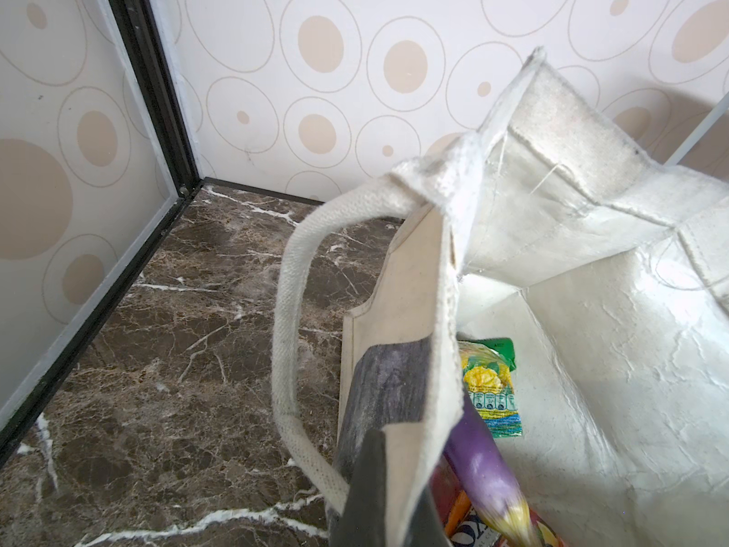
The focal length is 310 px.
**depth of the purple eggplant at [483, 455]
a: 0.190 metres
b: 0.083 metres
c: 0.288 metres
d: 0.126 metres**
a: 0.190 metres

**What distance separates the green snack packet at [492, 393] from the camera?
a: 0.241 metres
b: 0.072 metres
c: 0.132 metres
d: 0.040 metres**
a: 0.241 metres

**Figure out whether the spot at [508, 60] or the spot at [385, 525] is nearer the camera.
a: the spot at [508, 60]
b: the spot at [385, 525]**
b: the spot at [385, 525]

**Can you tell how far the spot at [166, 178] is from the camera?
a: 0.523 metres
b: 0.351 metres**
a: 0.523 metres

**Report the depth value at the spot at [85, 201].
a: 1.597 metres
b: 0.191 metres
c: 0.787 metres
d: 0.387 metres**
d: 0.387 metres

**Find the depth of the spot at [187, 154].
a: 0.292 metres
b: 0.515 metres
c: 0.094 metres
d: 0.166 metres**
b: 0.515 metres

**Depth of the spot at [31, 96] from the viewer?
a: 0.143 metres
b: 0.066 metres
c: 0.312 metres
d: 0.030 metres**
c: 0.312 metres

